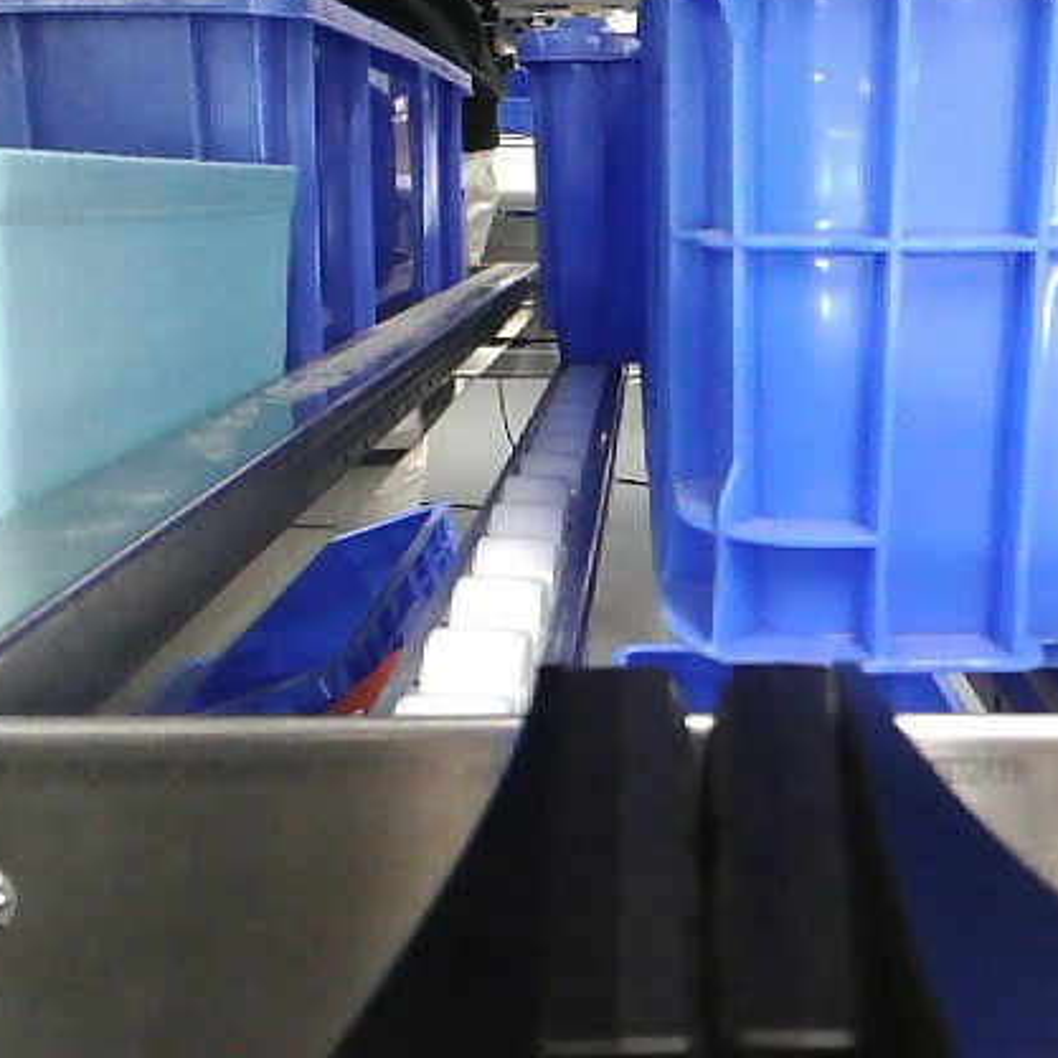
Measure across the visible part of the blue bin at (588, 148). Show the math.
Real size ≈ 17.4 cm
Edges: (577, 18), (607, 362)
Size in pixels = √((607 - 577)² + (362 - 18)²) = 345 px
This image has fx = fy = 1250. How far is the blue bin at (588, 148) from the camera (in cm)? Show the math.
Distance from the camera = focal length · real size / size in pixels = 1250 · 17.4 / 345 = 63.0 cm
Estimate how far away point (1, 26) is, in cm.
47.0
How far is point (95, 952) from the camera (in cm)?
19.6
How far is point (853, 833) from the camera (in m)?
0.088
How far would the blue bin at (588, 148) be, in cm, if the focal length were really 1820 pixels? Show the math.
Distance from the camera = focal length · real size / size in pixels = 1820 · 17.4 / 345 = 91.8 cm
